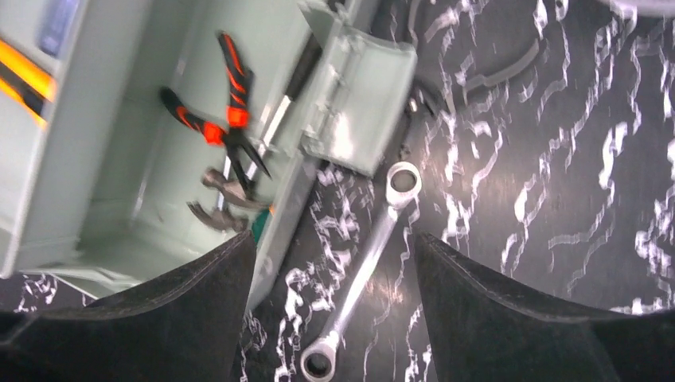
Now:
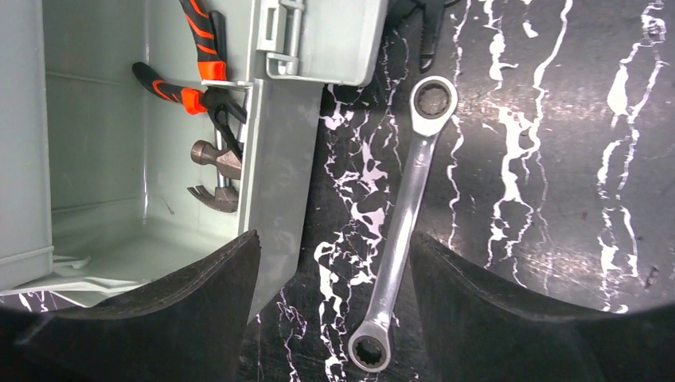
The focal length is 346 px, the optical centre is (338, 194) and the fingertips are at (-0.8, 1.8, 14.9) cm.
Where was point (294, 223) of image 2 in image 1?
[277, 251]
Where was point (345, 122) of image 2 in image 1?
[335, 182]
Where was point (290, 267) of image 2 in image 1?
[264, 287]
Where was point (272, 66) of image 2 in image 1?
[308, 143]
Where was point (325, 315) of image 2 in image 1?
[284, 332]
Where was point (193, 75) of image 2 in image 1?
[213, 111]
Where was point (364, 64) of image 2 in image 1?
[375, 157]
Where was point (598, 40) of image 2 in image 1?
[514, 170]
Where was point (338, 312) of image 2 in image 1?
[297, 331]
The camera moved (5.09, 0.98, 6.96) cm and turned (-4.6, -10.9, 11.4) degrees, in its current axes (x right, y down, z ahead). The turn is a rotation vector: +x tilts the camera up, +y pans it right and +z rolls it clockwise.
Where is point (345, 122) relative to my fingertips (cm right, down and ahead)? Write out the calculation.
In image 1: (335, 182)
Lens distortion: small
Corrected for the turn = (335, 182) rotated by (4.6, 10.9, -11.4) degrees = (396, 148)
Shift in x = 396 − 345 = 51 px
Pixels from centre = 396 − 338 = 58 px
Depth = (focal length × move right − pixels from centre × move ahead) / shift = (346 × 5.09 − 58 × 6.96) / 51 = (1761.14 − 403.68) / 51 = 1357.46 / 51 = 26.6 cm
Right of the camera = (x − centre x) × depth / focal length = (345 − 338) × 26.6 / 346 = 0.5 cm
Down from the camera = (y − centre y) × depth / focal length = (122 − 194) × 26.6 / 346 = -5.5 cm
From the fingertips = (right, down, depth) − fingertips = (0.5, -5.5, 26.6) − (-0.8, 1.8, 14.9) = (1.3, -7.3, 11.7) cm
Between the fingers? no
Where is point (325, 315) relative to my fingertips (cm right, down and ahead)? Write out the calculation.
In image 1: (284, 332)
Lens distortion: small
Corrected for the turn = (284, 332) rotated by (4.6, 10.9, -11.4) degrees = (375, 302)
Shift in x = 375 − 325 = 50 px
Pixels from centre = 375 − 338 = 37 px
Depth = (focal length × move right − pixels from centre × move ahead) / shift = (346 × 5.09 − 37 × 6.96) / 50 = (1761.14 − 257.52) / 50 = 1503.62 / 50 = 30.1 cm
Right of the camera = (x − centre x) × depth / focal length = (325 − 338) × 30.1 / 346 = -1.1 cm
Down from the camera = (y − centre y) × depth / focal length = (315 − 194) × 30.1 / 346 = 10.5 cm
From the fingertips = (right, down, depth) − fingertips = (-1.1, 10.5, 30.1) − (-0.8, 1.8, 14.9) = (-0.3, 8.7, 15.2) cm
Between the fingers? no
